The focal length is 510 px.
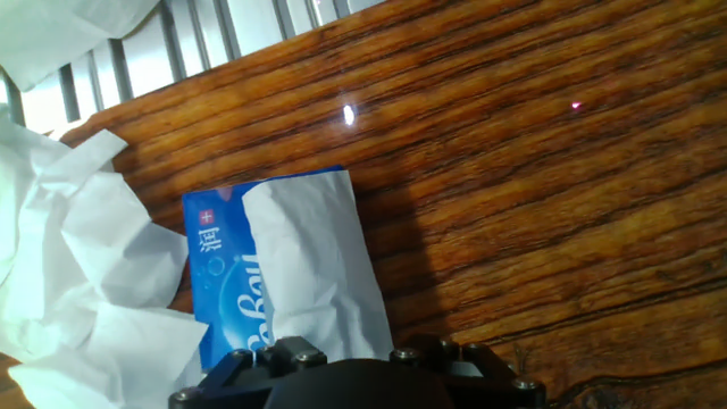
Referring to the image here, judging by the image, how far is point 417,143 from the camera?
1.086 feet

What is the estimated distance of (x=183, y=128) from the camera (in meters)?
0.348

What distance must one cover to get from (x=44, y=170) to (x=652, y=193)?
1.263 ft

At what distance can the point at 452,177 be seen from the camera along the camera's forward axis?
0.325 meters

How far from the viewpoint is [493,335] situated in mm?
308

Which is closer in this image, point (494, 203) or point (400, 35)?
point (494, 203)

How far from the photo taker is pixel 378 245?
1.061ft

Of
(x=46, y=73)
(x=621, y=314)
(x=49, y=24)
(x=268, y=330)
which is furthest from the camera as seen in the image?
(x=46, y=73)

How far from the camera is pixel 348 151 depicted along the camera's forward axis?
33.5cm

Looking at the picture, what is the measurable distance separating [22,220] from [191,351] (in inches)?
5.66

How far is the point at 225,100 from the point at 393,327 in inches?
7.35

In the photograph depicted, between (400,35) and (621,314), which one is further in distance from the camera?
(400,35)

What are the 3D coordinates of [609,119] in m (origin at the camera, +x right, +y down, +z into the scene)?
(0.151, -0.050, 0.321)

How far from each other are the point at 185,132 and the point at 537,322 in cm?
25.7

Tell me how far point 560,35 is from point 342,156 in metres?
0.161

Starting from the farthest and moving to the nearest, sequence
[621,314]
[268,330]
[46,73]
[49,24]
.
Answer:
[46,73] → [49,24] → [621,314] → [268,330]

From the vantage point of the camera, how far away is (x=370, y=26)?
34.6cm

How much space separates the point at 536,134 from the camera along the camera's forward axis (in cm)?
32.4

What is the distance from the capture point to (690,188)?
0.310 m

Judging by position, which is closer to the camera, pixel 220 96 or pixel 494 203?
pixel 494 203

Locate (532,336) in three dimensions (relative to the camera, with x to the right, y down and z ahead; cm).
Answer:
(9.8, 8.1, 30.6)

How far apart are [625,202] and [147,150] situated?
30.9 cm

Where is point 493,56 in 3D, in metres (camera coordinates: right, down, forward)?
(0.082, -0.094, 0.335)
